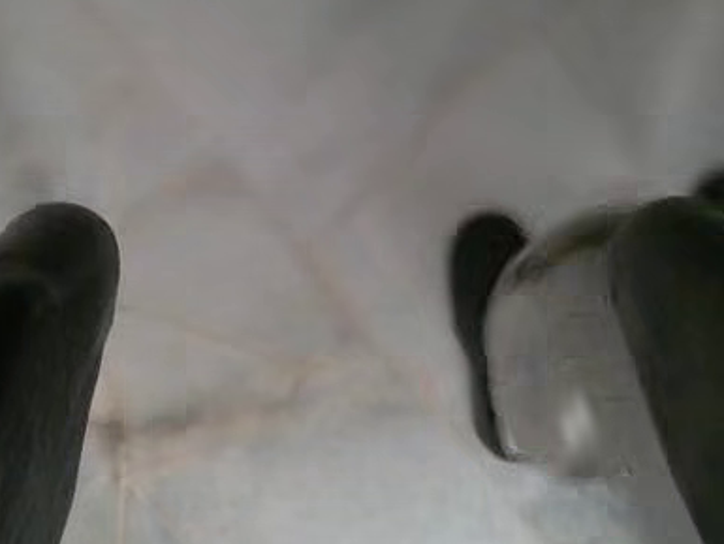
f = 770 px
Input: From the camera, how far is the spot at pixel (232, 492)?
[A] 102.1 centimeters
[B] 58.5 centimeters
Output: B
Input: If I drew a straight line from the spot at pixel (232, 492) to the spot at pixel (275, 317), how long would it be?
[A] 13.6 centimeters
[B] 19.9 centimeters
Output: A
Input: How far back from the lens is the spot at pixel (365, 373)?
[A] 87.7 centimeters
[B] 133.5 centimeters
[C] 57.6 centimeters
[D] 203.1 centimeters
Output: C
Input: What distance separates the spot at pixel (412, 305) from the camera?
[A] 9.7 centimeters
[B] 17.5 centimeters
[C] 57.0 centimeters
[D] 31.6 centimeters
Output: C
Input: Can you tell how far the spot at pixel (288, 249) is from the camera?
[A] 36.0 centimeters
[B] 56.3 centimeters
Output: B
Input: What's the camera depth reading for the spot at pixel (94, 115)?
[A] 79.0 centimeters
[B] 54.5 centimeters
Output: B
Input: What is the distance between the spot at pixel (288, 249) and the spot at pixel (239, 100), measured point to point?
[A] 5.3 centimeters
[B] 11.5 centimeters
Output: B
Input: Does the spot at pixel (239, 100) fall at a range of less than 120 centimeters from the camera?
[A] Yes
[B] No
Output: A
